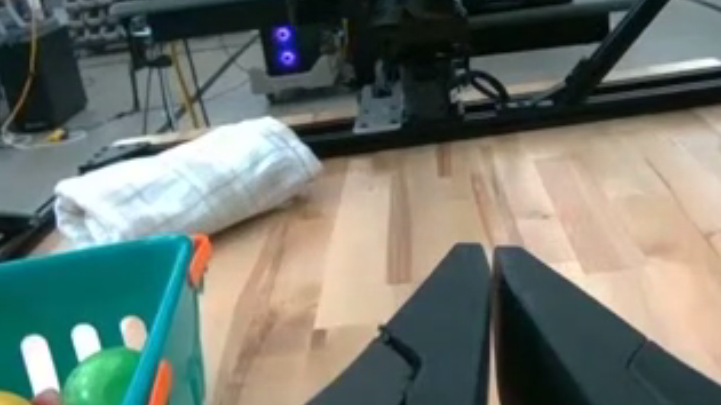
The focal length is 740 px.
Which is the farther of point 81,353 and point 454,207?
point 454,207

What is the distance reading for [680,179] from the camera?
22.60 inches

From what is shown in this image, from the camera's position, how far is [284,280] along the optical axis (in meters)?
0.55

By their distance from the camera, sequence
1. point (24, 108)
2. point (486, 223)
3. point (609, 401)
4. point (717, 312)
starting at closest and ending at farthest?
point (609, 401) → point (717, 312) → point (486, 223) → point (24, 108)

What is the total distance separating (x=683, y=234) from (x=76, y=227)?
1.534 feet

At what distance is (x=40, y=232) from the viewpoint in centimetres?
69.9

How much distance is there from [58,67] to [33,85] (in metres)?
0.16

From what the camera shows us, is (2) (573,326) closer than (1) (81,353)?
Yes

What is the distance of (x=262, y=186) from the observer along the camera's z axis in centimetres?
65.9

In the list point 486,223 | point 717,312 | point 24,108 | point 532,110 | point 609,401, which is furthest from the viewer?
point 24,108

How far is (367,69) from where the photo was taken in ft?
3.16

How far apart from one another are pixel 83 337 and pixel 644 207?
39.3 centimetres

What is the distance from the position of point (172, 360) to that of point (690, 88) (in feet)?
1.98

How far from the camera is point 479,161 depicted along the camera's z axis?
0.68 metres

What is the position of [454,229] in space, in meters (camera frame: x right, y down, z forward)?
(0.074, 0.021, 0.573)

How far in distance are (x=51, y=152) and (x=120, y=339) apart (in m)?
3.17

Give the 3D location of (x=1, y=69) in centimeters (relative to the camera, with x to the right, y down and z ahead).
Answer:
(-176.7, -66.2, 376.4)

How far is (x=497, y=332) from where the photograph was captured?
90 mm

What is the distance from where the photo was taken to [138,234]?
1.956 feet

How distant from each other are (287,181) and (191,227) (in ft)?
0.32

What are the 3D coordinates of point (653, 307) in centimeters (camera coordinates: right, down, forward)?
(17.7, 6.3, 43.8)

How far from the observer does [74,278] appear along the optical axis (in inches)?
16.50

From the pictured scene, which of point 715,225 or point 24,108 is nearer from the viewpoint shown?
point 715,225
